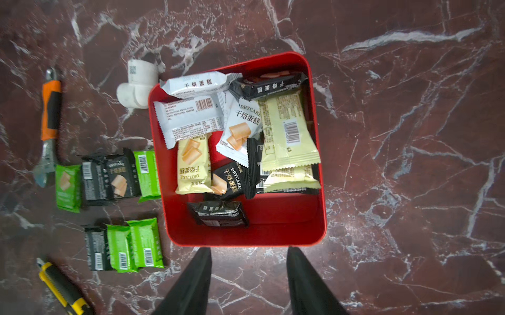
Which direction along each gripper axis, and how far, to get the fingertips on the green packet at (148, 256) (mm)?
left 161, down 174 and forward 121
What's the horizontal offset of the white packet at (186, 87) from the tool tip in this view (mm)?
left 66
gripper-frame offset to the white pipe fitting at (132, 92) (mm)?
left 161, up 51 and forward 189
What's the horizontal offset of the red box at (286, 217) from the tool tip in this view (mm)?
right 50
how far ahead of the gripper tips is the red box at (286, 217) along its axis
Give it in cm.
11.6
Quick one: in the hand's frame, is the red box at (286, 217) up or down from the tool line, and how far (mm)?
down 88
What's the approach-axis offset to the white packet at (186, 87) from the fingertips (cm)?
13.3
